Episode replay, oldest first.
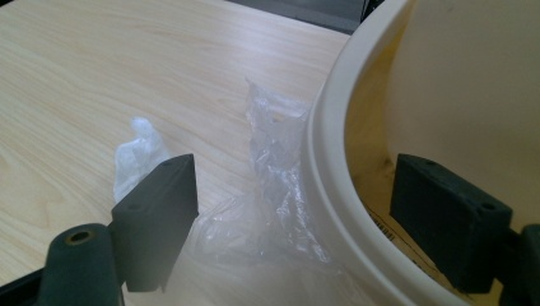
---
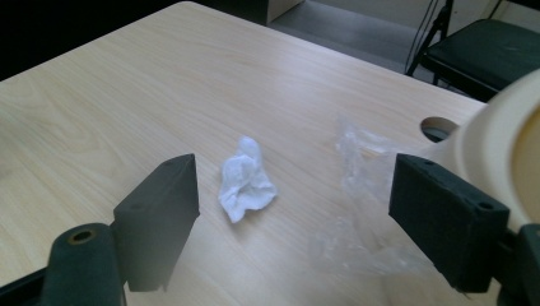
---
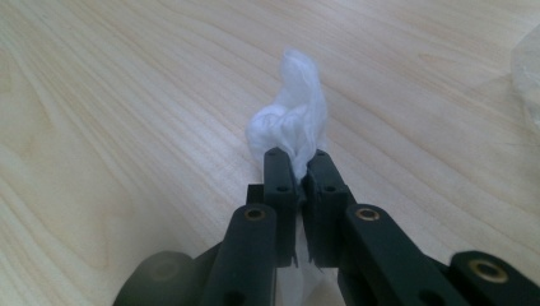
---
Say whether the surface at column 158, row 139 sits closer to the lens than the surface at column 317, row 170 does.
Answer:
no
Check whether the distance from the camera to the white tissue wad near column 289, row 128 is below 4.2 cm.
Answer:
no
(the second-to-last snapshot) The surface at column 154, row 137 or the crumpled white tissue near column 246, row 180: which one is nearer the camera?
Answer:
the crumpled white tissue near column 246, row 180
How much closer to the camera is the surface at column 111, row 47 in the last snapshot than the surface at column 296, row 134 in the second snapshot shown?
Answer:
15.4 cm
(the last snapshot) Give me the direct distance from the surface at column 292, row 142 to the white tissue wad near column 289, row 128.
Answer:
around 0.5 cm
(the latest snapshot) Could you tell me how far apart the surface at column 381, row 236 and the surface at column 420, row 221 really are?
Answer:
around 6.6 cm
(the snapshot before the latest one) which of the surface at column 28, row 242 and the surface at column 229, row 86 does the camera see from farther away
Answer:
the surface at column 229, row 86
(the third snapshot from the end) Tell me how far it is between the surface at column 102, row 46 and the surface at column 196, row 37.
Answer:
around 12.3 cm
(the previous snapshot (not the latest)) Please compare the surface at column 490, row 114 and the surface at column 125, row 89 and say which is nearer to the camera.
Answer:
the surface at column 490, row 114
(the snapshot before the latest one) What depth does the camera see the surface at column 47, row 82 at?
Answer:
around 40.8 cm
